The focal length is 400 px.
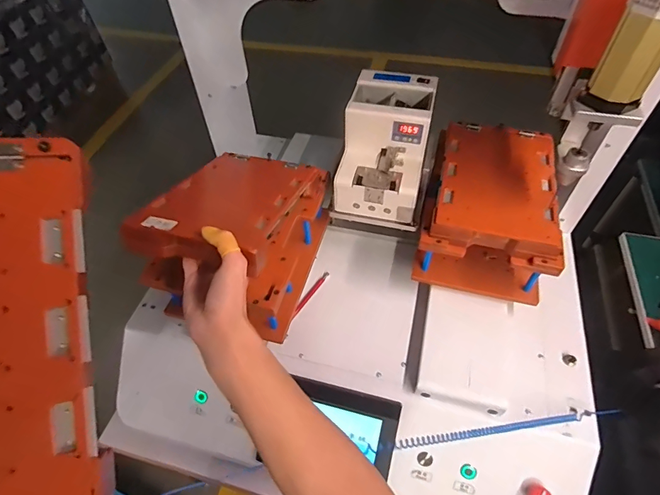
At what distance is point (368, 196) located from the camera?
61.9 cm

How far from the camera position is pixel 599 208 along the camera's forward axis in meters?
1.440

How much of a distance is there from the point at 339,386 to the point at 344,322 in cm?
10.5

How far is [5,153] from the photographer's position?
0.264 meters

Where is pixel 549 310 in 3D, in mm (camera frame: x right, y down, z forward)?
(350, 100, 635)

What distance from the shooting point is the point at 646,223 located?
4.026 feet

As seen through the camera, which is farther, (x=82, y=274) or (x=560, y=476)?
(x=560, y=476)

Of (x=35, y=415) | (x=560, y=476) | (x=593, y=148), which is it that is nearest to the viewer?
(x=35, y=415)

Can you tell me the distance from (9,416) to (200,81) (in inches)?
24.02

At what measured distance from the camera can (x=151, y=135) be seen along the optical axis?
7.381 feet

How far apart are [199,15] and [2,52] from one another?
1.639 m

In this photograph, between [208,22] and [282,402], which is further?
[208,22]

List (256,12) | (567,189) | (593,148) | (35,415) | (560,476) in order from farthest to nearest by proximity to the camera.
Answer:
(256,12)
(567,189)
(593,148)
(560,476)
(35,415)

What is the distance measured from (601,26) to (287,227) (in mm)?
438

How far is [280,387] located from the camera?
15.20 inches

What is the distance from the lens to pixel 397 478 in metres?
0.572

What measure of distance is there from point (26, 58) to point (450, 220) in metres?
2.097

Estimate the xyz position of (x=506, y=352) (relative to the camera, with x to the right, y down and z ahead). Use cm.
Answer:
(26.4, 15.7, 59.6)

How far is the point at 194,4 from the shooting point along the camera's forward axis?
0.611 metres

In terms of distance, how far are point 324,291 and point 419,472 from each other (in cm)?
30.5

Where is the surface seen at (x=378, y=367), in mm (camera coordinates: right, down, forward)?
(74, 181, 600)

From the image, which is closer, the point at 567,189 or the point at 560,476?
the point at 560,476

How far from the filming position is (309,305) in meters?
0.668
